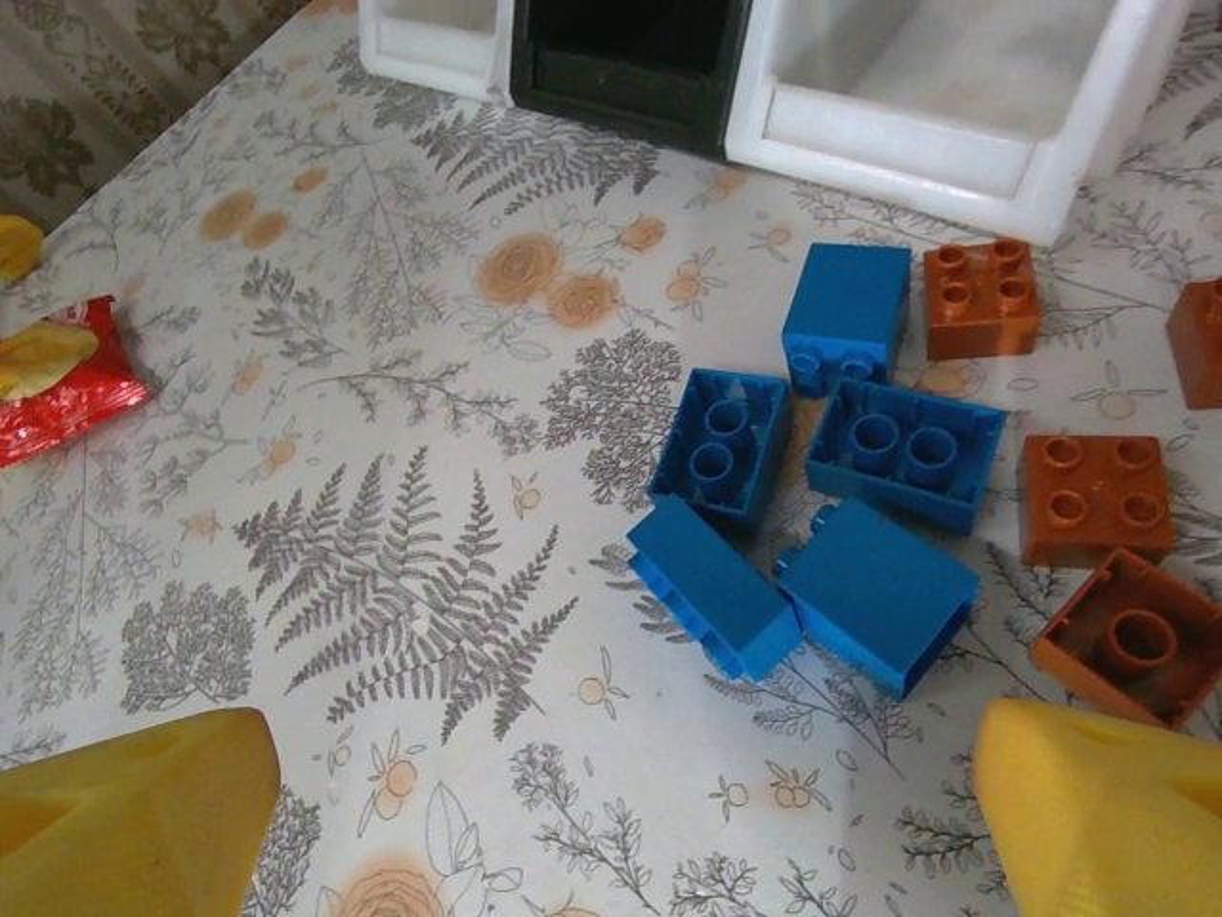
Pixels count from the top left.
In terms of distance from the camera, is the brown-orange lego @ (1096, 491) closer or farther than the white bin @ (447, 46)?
Closer.
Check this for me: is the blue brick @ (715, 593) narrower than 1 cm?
Nope.
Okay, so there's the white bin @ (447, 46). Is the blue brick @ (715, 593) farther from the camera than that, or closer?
Closer.
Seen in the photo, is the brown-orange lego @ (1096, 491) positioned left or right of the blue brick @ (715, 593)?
Right.
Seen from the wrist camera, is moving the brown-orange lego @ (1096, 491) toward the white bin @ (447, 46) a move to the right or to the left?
Left.
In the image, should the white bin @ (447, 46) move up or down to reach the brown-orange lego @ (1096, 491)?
Down.
